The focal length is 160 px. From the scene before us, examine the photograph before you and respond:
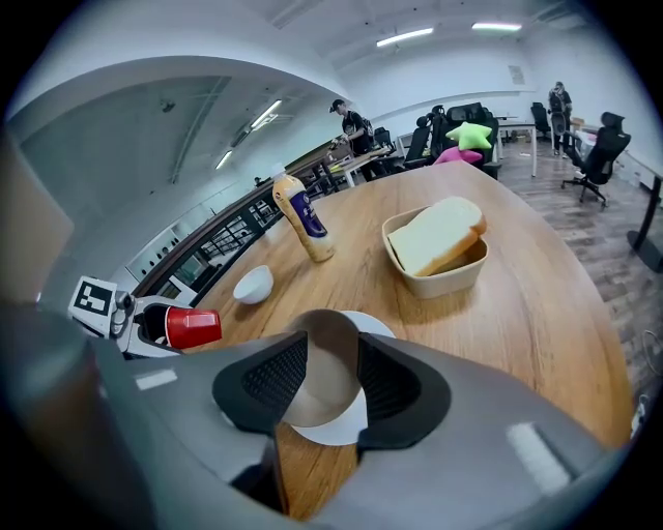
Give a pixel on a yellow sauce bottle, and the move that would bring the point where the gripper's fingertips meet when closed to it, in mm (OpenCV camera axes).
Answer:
(303, 218), offset (-47, -131, 190)

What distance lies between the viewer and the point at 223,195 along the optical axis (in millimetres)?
4797

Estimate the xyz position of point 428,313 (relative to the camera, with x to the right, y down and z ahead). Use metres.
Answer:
(0.120, 0.067, 0.169)

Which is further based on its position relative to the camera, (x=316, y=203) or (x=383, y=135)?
(x=383, y=135)

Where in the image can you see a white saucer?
(342,428)

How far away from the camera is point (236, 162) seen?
4753 millimetres

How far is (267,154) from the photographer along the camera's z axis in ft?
15.573

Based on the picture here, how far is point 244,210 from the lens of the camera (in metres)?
0.842

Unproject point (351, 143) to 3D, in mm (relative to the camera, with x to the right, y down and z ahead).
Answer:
(334, -1851, 2164)

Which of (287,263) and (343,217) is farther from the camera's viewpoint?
(343,217)

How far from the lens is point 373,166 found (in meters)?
2.330

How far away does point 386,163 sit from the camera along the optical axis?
1383 mm

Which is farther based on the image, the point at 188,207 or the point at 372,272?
the point at 188,207

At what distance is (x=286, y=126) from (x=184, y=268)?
5818 mm

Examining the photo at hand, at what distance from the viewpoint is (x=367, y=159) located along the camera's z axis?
6.073ft

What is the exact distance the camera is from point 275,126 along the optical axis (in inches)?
164.69

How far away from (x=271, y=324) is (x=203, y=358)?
242 millimetres

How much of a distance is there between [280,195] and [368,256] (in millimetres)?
202

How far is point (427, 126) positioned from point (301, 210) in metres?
1.888
